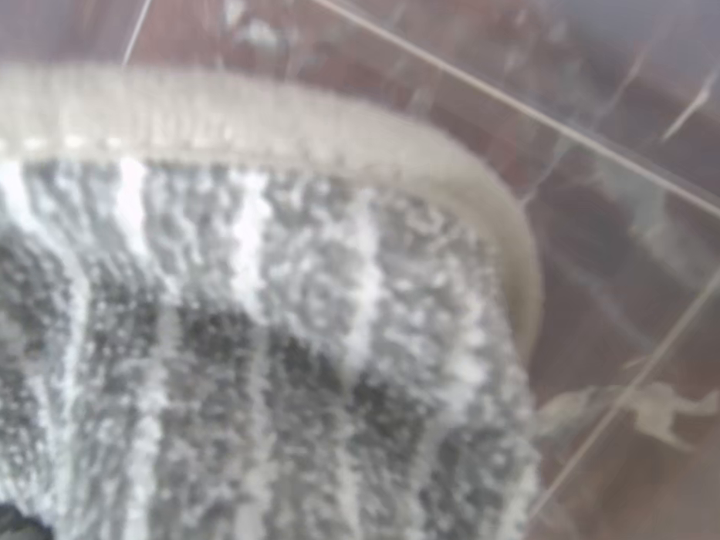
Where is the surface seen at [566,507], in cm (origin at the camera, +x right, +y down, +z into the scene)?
(4.5, 5.1, 12.7)

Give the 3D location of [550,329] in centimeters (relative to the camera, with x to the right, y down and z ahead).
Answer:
(3.9, 1.3, 12.5)

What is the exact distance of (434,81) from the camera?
0.401ft

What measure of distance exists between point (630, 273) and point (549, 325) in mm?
17

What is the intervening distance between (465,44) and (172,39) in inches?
2.59

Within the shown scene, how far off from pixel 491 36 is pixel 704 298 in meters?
0.065

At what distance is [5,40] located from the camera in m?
0.125

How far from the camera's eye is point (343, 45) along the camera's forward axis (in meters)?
0.122

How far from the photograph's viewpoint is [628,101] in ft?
0.397

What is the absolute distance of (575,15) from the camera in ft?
0.395

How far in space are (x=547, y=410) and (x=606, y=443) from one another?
0.044ft

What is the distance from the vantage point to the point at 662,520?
0.415ft

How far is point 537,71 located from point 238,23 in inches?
2.54

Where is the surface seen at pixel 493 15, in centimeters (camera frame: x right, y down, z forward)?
(2.5, -4.7, 12.1)

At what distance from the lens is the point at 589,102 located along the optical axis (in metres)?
0.121

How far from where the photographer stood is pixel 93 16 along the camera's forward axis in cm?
12.4

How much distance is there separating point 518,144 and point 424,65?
0.025m

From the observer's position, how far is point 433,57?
12.2 cm
